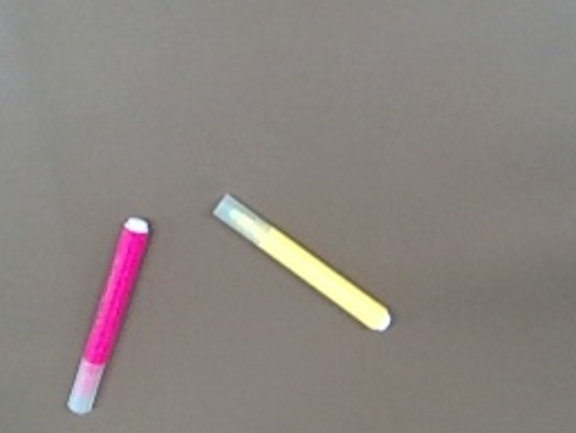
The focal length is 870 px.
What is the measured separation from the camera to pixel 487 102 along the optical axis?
1.771 feet

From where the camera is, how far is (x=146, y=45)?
0.528 m

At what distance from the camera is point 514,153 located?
1.793ft

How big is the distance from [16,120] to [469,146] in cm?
28.3

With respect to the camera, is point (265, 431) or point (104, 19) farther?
point (265, 431)

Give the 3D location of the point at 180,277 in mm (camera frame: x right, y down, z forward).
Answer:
(-69, 39, 558)

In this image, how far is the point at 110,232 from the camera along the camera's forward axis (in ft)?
1.807

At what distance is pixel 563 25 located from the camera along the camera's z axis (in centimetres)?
53.1

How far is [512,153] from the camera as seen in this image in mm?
546

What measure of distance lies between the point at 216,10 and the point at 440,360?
26.6 centimetres

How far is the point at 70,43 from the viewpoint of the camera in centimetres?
52.7

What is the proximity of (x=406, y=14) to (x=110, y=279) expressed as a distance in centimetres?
24.8

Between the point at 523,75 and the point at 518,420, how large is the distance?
0.228m

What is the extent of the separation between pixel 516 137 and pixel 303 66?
0.141 metres

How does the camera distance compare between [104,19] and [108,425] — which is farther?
[108,425]

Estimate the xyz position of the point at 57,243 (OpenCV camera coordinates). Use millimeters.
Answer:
(-148, 17, 552)

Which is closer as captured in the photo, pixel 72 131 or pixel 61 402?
pixel 72 131

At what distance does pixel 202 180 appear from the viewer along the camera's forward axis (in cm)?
54.6

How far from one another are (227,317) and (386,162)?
14.3cm

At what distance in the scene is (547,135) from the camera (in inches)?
21.45

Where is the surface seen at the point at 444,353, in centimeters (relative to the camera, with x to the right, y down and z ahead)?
(10.2, 8.9, 57.2)
